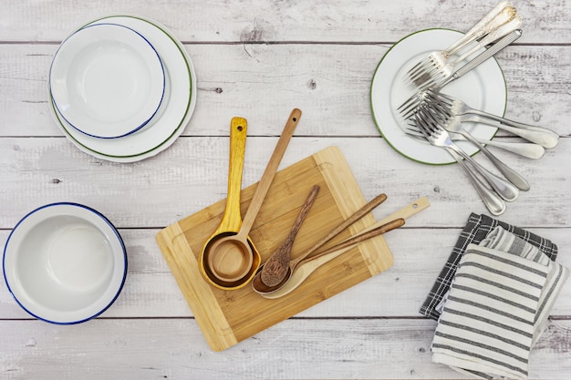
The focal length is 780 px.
Prompt: At what distance from the camera does the fork located at <505, 146> appear (millimeters)?
Response: 1125 mm

Prompt: How far is point <500, 205> to the round white plate located at <167, 110> (millimeters)?
Response: 504 mm

Prompt: Work out how far point <533, 294> is from the camera's viewpoint. Answer in millimeters.
Response: 1113 mm

Prompt: i need the depth for the stainless steel fork located at <496, 120>
Answer in millimeters.
Response: 1126 mm

Prompt: how far between the fork located at <505, 146> and the wooden ladle located at <256, 201>
Answer in millimeters.
Response: 370 mm

Prompt: What's the depth of the wooden ladle located at <256, 201> in this frame (millimeters)?
Response: 1127 mm

